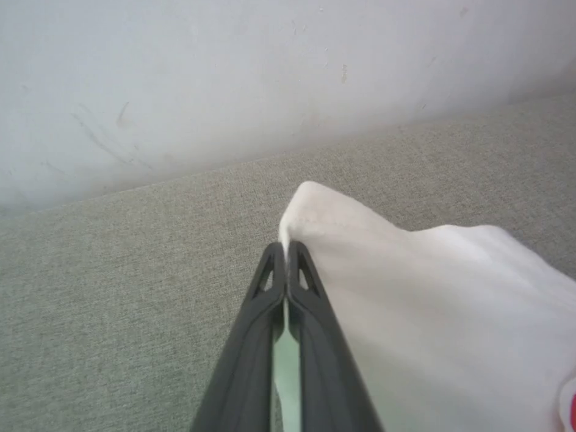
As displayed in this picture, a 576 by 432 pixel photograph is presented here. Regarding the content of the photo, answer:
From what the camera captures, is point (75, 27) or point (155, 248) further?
point (75, 27)

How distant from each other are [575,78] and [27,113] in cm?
65.5

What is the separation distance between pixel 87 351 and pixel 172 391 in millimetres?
55

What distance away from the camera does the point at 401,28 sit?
0.919ft

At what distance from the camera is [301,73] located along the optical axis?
0.299 m

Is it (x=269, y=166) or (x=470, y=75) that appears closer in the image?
(x=269, y=166)

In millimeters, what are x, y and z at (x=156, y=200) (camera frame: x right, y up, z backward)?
(-100, 12, -231)

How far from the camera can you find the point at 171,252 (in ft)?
0.649

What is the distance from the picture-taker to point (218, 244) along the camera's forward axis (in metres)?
0.199

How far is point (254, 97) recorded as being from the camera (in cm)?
31.1

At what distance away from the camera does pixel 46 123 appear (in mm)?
289

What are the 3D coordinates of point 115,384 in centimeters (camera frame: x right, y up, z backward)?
(-8.5, -8.3, -15.0)

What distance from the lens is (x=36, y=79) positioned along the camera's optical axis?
0.253 meters

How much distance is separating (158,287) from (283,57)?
0.756 feet

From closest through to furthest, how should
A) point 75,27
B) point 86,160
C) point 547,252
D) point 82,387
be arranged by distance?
point 82,387 → point 547,252 → point 75,27 → point 86,160

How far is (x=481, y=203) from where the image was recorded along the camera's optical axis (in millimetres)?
201

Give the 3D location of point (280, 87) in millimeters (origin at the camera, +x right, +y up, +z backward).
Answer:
(-8, 133, -309)

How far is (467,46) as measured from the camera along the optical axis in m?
0.311

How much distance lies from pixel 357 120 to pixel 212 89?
0.571 ft

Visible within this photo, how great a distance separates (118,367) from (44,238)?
12.2cm

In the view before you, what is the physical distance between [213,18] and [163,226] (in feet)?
0.575

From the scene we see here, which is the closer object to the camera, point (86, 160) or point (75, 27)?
point (75, 27)

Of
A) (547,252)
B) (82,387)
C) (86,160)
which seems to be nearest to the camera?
(82,387)
